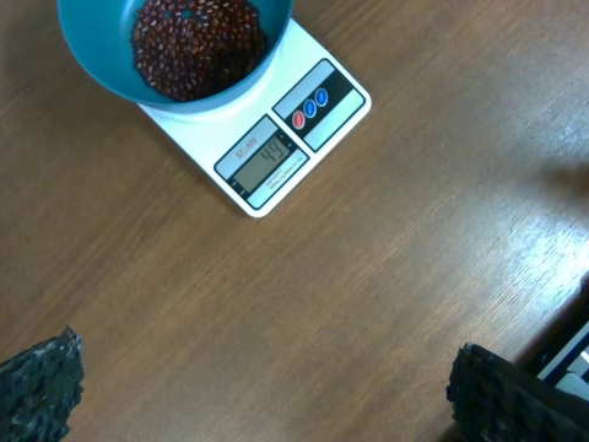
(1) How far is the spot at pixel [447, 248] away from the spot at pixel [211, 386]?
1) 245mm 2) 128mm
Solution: 1
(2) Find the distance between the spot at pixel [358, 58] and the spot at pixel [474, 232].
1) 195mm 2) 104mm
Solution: 1
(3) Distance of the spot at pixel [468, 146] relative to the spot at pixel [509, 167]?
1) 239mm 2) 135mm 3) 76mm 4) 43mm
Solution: 4
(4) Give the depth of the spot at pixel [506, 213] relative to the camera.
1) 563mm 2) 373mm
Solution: 2
